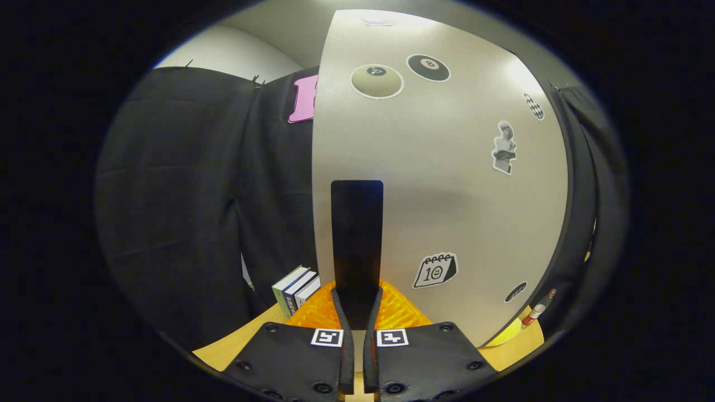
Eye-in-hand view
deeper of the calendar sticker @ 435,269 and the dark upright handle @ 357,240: the calendar sticker
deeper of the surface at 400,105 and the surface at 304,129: the surface at 304,129
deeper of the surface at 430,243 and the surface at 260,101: the surface at 260,101
